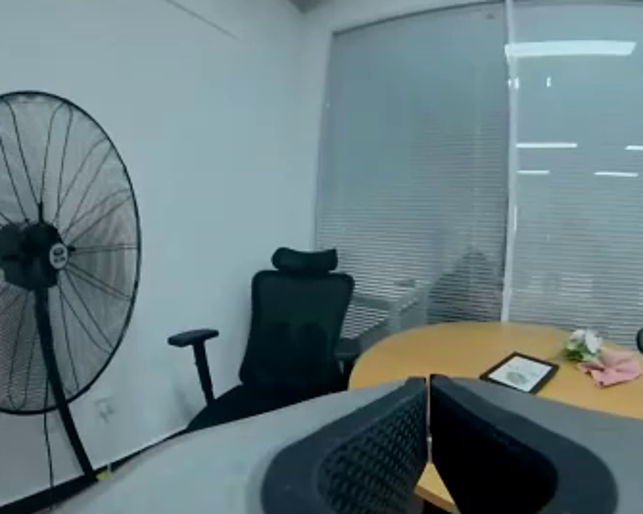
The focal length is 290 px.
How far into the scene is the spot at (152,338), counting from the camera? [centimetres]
125.0 centimetres
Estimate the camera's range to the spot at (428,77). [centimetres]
121.7 centimetres
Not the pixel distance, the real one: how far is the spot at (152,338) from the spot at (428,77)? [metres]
1.751 metres
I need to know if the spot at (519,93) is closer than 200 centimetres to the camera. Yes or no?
Yes
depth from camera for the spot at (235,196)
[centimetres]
149.8 centimetres
